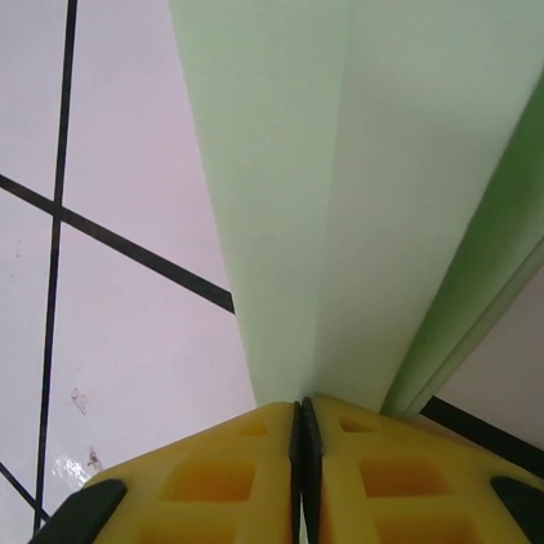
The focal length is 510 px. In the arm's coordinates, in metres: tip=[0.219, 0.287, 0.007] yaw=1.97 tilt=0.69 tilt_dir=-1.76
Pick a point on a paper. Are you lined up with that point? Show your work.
Paper: pixel (401, 119)
Where the gripper would land if it went straight down: (313, 424)
Gap right in the image ≈ 0.019 m
Gap up in the image ≈ 0.054 m
Image right, in the arm's axes = (cos(yaw), sin(yaw)) = (cos(1.97), sin(1.97)) = (-0.389, 0.921)
Image up, in the arm's axes = (-sin(yaw), cos(yaw)) = (-0.921, -0.389)
Move = gap right · image right + gap up · image up = 0.019 · (-0.389, 0.921) + 0.054 · (-0.921, -0.389) = (-0.057, -0.004) m
Target = tip + move = (0.219, 0.287) + (-0.057, -0.004) = (0.162, 0.283) m
Distance to move = √((-0.057)² + (-0.004)²) = 0.057 m
Lined up (within 0.02 m)? 0.057 ≥ 0.02, so no
